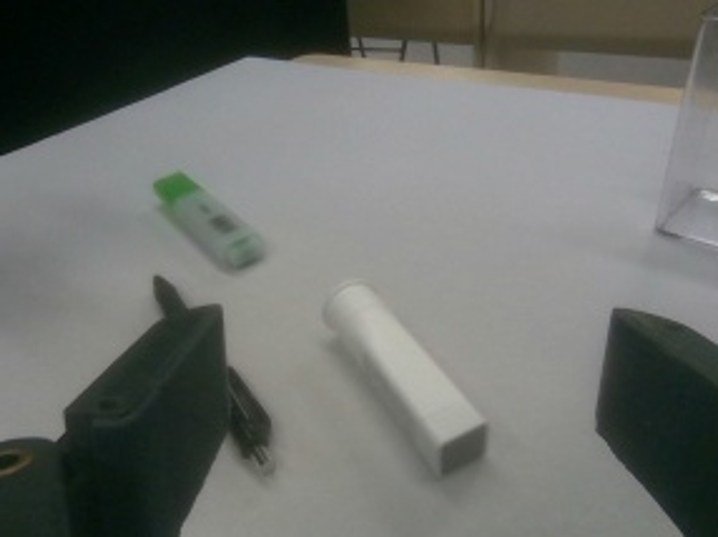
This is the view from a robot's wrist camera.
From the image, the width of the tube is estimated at 1.0 inches.
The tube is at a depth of 7.7 inches.
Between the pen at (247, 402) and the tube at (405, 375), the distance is 2.5 inches.
